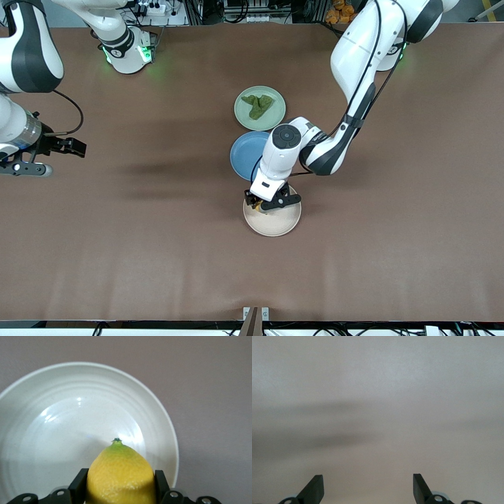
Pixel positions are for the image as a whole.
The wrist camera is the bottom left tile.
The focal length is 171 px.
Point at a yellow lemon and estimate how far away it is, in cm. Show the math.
Position in the image: (121, 483)
Edges: (87, 479), (154, 479)
Size in pixels = 154 − 87 = 67 px
Real size ≈ 5.5 cm
Distance = focal length × real size ÷ size in pixels = 171 × 5.5 ÷ 67 = 14.0 cm
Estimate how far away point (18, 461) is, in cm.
16.7
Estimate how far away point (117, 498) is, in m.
0.123
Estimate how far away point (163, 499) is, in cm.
10.7
